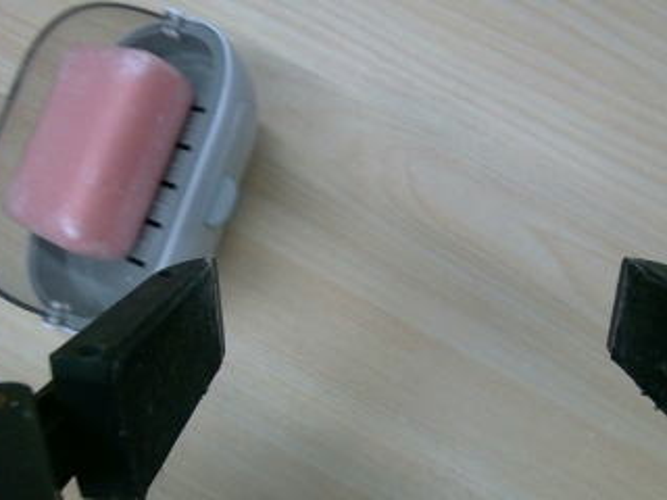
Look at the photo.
The object referred to as the pink soap bar at 103,142 is roughly 7.6 cm long.
The estimated width of the pink soap bar at 103,142 is 4.8 cm.
From where the picture was taken, the pink soap bar at 103,142 is about 16.1 cm away.
